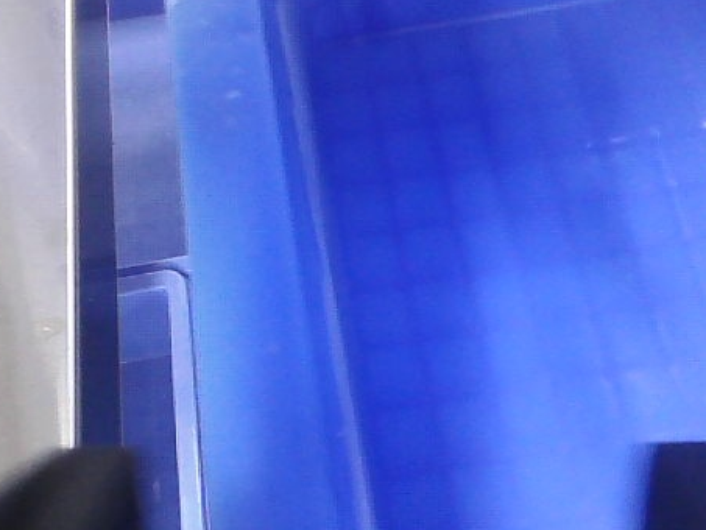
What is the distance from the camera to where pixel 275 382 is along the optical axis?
0.449 feet

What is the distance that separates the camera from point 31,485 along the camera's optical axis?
94 mm

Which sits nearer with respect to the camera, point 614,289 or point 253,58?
point 253,58

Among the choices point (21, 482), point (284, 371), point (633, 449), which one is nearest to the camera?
point (21, 482)

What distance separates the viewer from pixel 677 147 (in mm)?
293

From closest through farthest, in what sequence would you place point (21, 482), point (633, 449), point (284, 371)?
point (21, 482) < point (284, 371) < point (633, 449)

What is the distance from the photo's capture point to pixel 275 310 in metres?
0.143

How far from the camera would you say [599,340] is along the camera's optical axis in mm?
268

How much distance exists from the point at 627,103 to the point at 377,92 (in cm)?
9.9

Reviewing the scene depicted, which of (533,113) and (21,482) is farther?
(533,113)

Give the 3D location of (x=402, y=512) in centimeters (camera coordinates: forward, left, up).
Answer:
(25.6, -1.7, -8.2)

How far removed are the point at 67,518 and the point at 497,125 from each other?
245 mm

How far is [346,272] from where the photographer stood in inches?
11.21

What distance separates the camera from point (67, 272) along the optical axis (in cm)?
26.5

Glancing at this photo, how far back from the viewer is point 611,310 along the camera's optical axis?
0.891 feet

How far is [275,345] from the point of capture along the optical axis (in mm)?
140

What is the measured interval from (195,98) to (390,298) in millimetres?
136

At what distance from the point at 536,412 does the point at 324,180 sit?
0.117 metres

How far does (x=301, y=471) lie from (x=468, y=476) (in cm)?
13.6

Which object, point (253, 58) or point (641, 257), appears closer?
point (253, 58)

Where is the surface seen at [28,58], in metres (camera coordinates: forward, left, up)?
(0.297, 0.122, 0.078)

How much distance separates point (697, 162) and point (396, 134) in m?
0.115

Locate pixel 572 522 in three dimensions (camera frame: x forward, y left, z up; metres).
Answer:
(0.246, -0.071, -0.083)
